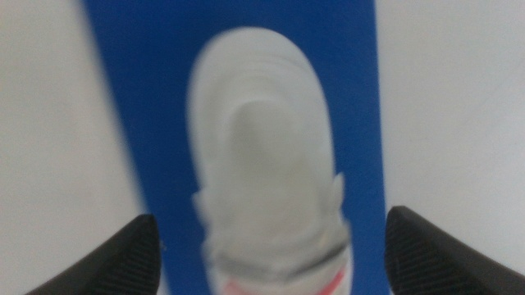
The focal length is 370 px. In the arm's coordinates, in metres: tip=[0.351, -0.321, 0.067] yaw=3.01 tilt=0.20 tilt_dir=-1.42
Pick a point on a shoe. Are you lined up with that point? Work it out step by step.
Shoe: pixel (262, 164)
Going straight down, the gripper lands at: (279, 199)
Gap right in the image ≈ -0.007 m
Gap up in the image ≈ 0.015 m
Image right, in the arm's axes = (cos(yaw), sin(yaw)) = (cos(3.01), sin(3.01)) = (-0.991, 0.131)
Image up, in the arm's axes = (-sin(yaw), cos(yaw)) = (-0.131, -0.991)
Move = gap right × image right + gap up × image up = -0.007 × (-0.991, 0.131) + 0.015 × (-0.131, -0.991) = (0.005, -0.016) m
New position = tip + move = (0.351, -0.321) + (0.005, -0.016) = (0.356, -0.337) m
Distance to move = √(0.005² + (-0.016)²) = 0.017 m
Lined up (within 0.02 m)? 0.017 < 0.02, so yes
